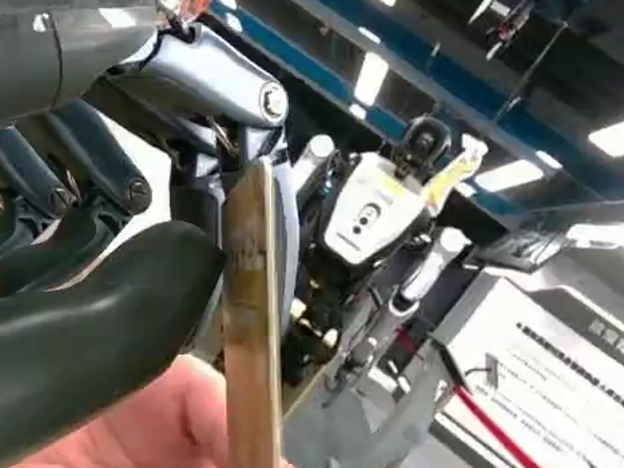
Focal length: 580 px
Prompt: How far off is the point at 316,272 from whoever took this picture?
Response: around 2.23 m

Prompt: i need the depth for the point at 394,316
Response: around 2.14 m

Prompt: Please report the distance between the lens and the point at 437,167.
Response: around 2.25 m

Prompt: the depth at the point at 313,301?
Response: around 2.26 m

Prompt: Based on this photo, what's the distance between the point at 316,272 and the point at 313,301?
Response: around 0.12 m

